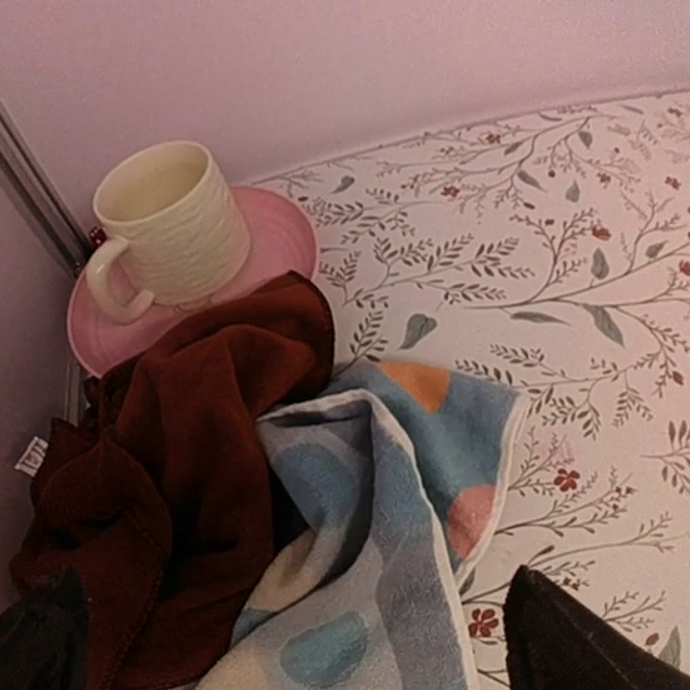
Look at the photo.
Prompt: From the camera, how far is the maroon towel near column 153, row 496?
Response: Approximately 22.4 centimeters.

Prompt: Is the cream ribbed mug near column 169, row 215 further left than the gripper is? True or false?
Response: True.

Prompt: In the wrist camera image, what side-to-side and up-down translation aligns the tool tip with the round pink plate near column 281, row 230?
Response: 1.3 centimeters to the left, 0.5 centimeters up.

Prompt: Would you need to slide right to line up with the maroon towel near column 153, row 496? True or false?
Response: False.

Prompt: Looking at the wrist camera feed, what's the up/down separation between the cream ribbed mug near column 169, row 215 and the gripper's pointing line?
Response: 3.1 centimeters up.

Prompt: How far forward of the tool tip is the cream ribbed mug near column 169, row 215, along the tool axis?
Response: Approximately 25.1 centimeters.

